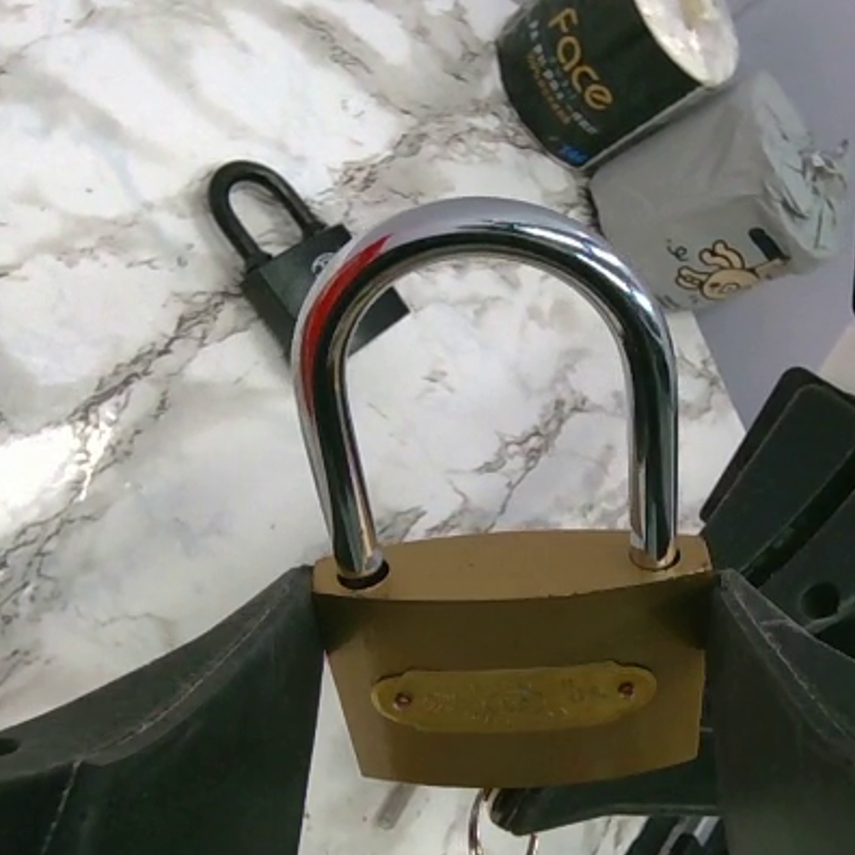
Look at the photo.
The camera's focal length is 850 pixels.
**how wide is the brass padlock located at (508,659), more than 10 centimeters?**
No.

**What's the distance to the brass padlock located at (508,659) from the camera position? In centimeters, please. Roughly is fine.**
14

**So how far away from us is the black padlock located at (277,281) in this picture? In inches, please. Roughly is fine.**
13

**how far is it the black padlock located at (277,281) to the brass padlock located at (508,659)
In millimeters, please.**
237

